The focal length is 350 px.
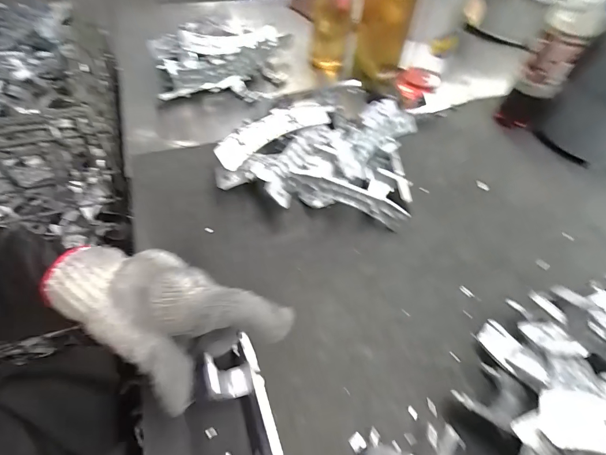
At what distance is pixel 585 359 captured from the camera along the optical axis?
0.28 metres

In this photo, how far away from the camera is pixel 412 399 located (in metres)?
0.32

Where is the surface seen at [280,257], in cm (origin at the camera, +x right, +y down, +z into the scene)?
(-2.6, 3.5, 40.1)

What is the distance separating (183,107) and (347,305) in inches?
15.96

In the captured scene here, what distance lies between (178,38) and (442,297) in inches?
21.61

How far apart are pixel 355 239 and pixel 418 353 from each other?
0.14 metres

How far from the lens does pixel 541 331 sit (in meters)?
0.31

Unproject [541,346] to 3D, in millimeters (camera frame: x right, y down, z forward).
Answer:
(204, 102, 295)

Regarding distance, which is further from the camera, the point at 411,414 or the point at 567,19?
the point at 567,19

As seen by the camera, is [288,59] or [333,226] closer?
[333,226]

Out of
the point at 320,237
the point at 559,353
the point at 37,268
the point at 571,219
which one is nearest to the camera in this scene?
the point at 37,268

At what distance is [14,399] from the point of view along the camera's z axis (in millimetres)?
350

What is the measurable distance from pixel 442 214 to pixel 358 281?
15.5 cm

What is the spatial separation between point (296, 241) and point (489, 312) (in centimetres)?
22.4

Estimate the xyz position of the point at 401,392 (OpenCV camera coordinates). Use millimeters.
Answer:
(93, 154, 323)

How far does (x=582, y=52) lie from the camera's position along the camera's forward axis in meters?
0.45

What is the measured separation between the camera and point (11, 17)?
79.8cm

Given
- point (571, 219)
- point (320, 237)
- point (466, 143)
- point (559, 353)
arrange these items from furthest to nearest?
point (466, 143) → point (571, 219) → point (320, 237) → point (559, 353)

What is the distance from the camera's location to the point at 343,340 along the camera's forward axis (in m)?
0.35

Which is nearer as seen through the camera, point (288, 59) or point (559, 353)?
point (559, 353)

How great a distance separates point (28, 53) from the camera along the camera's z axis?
0.76 m

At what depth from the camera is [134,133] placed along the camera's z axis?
1.665ft

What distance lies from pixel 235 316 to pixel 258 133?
0.24 meters
